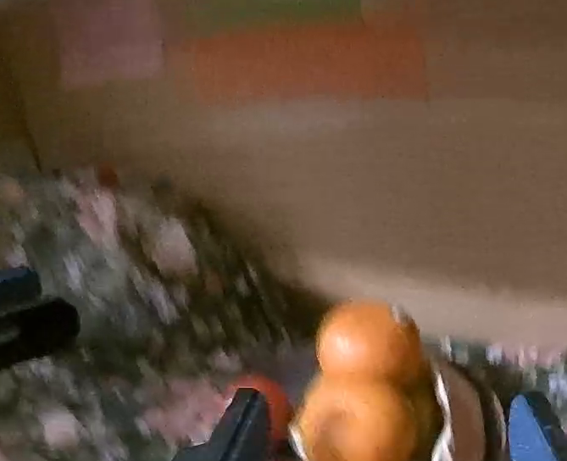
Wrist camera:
(1) Distance from camera to the surface at (49, 265): does it exceed 60cm?
Solution: No
(2) Which is farther away in this picture, the surface at (52, 377) or the surface at (366, 431)?
Solution: surface at (52, 377)
(3) The surface at (443, 428) vs the surface at (7, 445): is the first one farther from the camera?
Solution: No
(4) Check whether the distance from the camera to the surface at (135, 63) is below 20cm.
Solution: No
(5) Estimate the camera's range to the surface at (545, 322). [centimeters] No need to be exact. Leave out the unit.
Solution: 39
